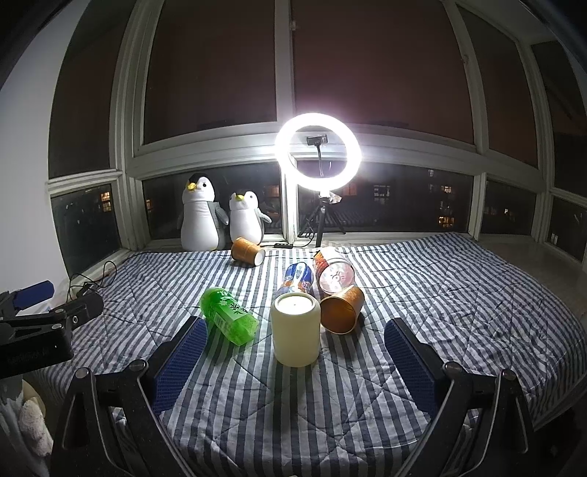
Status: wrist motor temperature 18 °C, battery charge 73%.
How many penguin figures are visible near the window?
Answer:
Two penguin figures.
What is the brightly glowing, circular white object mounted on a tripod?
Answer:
It is a ring light.
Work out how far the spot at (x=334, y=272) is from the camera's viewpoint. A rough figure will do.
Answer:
about 50 cm
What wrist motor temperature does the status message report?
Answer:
The reported wrist motor temperature is 18 °C.
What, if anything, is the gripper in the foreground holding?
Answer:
The gripper is open and is not holding anything.
